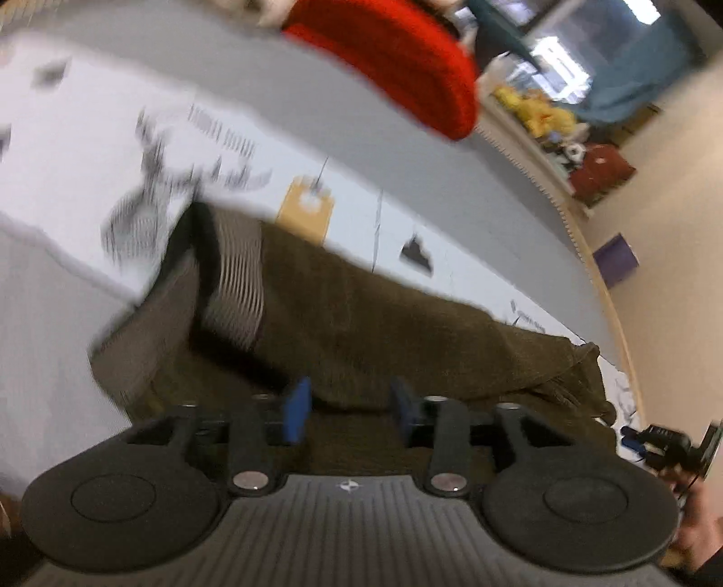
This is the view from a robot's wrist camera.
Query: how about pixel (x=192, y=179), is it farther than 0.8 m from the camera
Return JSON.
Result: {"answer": false}
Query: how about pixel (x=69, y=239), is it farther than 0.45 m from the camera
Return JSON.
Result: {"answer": false}
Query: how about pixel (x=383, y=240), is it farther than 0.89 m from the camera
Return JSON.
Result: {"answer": false}
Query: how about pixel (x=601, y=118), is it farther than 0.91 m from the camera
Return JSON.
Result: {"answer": true}
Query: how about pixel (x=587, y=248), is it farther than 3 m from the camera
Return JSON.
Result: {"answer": false}
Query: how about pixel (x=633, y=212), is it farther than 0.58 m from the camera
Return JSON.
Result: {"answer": true}
